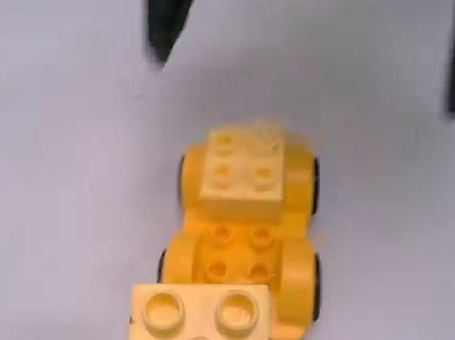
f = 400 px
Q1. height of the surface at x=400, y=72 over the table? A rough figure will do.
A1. 0 cm

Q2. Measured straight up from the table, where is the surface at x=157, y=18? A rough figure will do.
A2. 9 cm

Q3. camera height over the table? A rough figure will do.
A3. 16 cm

